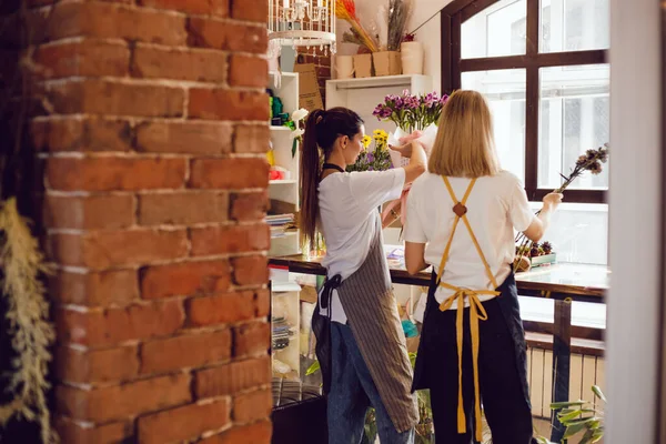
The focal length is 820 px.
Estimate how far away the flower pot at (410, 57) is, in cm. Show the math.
Edges: (412, 41), (412, 74)
Actual size ≈ 24.2 cm
Size in pixels = 74 − 41 = 33 px
Distance from the camera = focal length × actual size / size in pixels = 820 × 24.2 / 33 = 601.3 cm
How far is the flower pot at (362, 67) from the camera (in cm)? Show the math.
Edges: (362, 53), (362, 77)
Actual size ≈ 18.0 cm
Size in pixels = 77 − 53 = 24 px
Distance from the camera = focal length × actual size / size in pixels = 820 × 18.0 / 24 = 615.0 cm
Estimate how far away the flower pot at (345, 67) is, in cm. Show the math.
Edges: (344, 55), (344, 79)
Actual size ≈ 18.5 cm
Size in pixels = 79 − 55 = 24 px
Distance from the camera = focal length × actual size / size in pixels = 820 × 18.5 / 24 = 632.1 cm
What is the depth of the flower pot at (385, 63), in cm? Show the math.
Edges: (372, 63), (401, 63)
Actual size ≈ 20.7 cm
Size in pixels = 401 − 372 = 29 px
Distance from the camera = focal length × actual size / size in pixels = 820 × 20.7 / 29 = 585.3 cm
